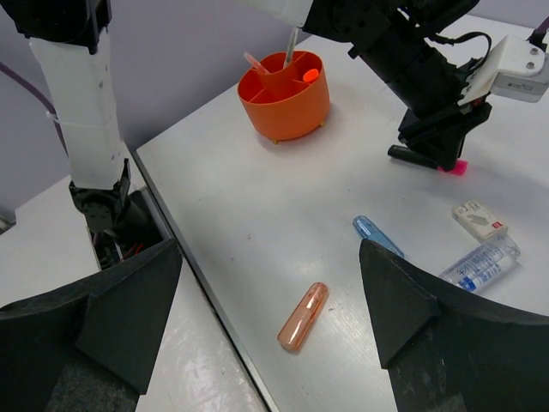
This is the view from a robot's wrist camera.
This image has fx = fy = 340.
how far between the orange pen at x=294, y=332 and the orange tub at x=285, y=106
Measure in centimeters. They're about 32.5 cm apart.
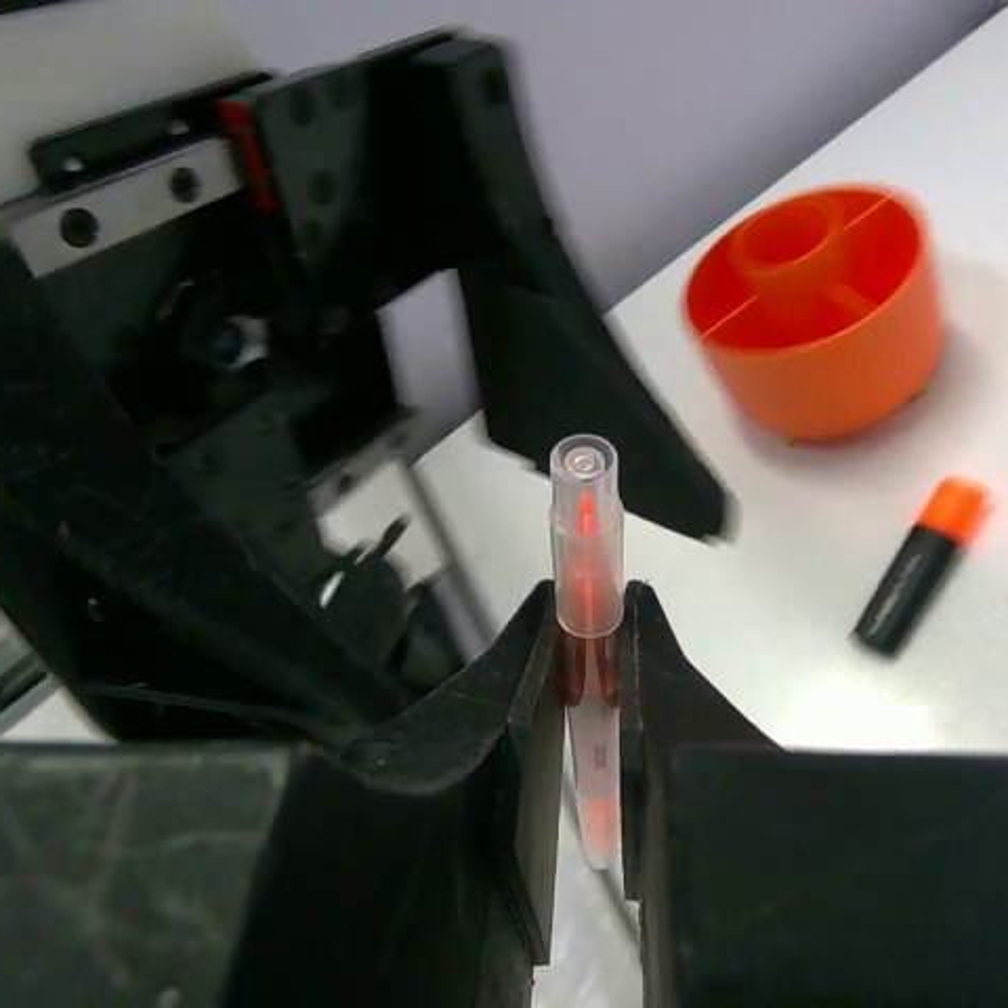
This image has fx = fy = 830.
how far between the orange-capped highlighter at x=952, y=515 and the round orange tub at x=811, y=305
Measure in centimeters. They're about 14.3 cm apart.
